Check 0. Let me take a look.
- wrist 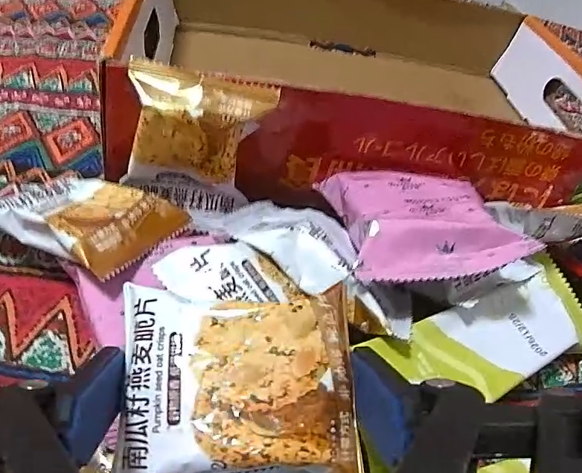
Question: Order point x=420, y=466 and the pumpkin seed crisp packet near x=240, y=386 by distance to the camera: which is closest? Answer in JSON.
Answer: {"value": "point x=420, y=466"}

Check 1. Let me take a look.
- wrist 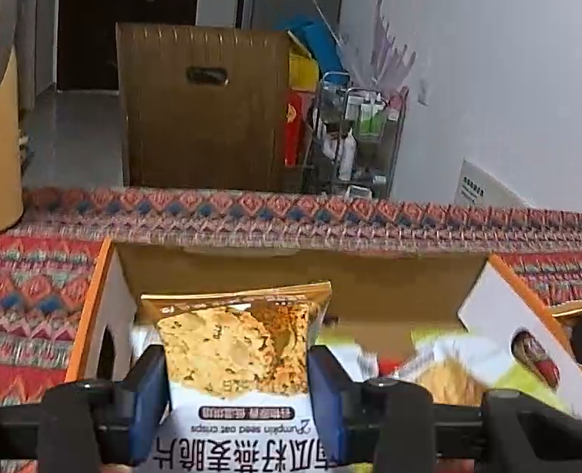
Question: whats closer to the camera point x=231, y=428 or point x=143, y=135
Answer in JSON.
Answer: {"value": "point x=231, y=428"}

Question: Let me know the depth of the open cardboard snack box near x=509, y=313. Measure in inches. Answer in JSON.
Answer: {"value_in": 17.0}

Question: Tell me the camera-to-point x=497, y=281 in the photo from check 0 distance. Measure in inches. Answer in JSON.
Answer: {"value_in": 9.2}

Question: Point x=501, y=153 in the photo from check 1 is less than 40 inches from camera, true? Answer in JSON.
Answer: {"value": false}

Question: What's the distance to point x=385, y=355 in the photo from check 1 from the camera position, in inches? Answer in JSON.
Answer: {"value_in": 17.5}

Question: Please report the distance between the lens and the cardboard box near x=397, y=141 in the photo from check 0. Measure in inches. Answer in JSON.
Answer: {"value_in": 10.2}

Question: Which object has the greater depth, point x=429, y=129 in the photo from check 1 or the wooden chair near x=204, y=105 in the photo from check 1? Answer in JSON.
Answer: {"value": "point x=429, y=129 in the photo from check 1"}

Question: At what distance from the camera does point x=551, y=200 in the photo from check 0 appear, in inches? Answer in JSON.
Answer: {"value_in": 11.6}

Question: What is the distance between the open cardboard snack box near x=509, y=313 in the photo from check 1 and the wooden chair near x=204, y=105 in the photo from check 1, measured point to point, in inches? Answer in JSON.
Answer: {"value_in": 35.1}

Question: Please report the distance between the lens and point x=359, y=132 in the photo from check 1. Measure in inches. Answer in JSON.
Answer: {"value_in": 81.7}

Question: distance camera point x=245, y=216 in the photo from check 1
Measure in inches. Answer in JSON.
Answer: {"value_in": 25.7}

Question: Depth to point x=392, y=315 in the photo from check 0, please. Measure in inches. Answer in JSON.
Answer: {"value_in": 7.9}

